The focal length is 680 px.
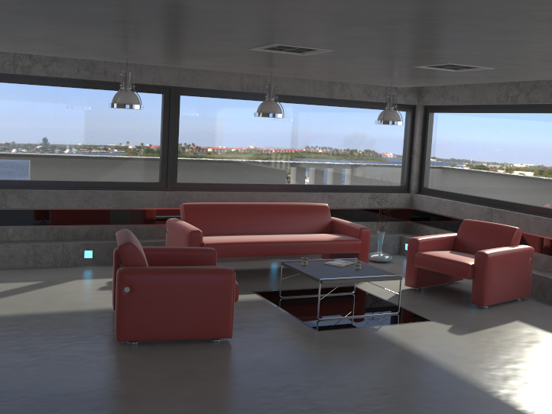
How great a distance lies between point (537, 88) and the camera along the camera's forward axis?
29.5 ft

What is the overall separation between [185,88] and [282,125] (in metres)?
1.67

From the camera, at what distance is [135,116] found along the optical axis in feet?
31.2

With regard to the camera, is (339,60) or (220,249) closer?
(339,60)

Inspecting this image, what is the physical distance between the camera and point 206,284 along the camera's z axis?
5992 millimetres

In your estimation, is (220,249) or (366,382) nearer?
(366,382)

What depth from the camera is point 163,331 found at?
595 centimetres

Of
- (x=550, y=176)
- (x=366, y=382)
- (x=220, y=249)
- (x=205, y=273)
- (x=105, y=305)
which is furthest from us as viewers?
(x=550, y=176)

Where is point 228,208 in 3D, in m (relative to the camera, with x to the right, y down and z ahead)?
(-0.64, 0.03, 9.27)

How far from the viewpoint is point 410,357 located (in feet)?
19.7

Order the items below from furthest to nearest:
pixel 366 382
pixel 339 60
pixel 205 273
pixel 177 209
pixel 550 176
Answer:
pixel 177 209
pixel 550 176
pixel 339 60
pixel 205 273
pixel 366 382

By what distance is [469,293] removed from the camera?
8577 mm

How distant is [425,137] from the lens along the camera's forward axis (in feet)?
37.3

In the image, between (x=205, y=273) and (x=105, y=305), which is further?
(x=105, y=305)

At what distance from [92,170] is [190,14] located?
549 centimetres

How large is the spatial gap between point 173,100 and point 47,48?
2.80m

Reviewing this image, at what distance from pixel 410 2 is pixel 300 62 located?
352cm

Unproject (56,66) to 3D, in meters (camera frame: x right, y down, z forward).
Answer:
(-2.87, -1.83, 8.84)

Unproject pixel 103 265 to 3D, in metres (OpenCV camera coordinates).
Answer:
(-2.30, 0.78, 9.08)

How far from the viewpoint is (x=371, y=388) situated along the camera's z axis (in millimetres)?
5229

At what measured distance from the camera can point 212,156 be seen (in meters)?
10.1

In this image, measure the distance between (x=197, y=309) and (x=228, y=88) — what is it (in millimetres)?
4683

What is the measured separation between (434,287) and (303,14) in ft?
18.3
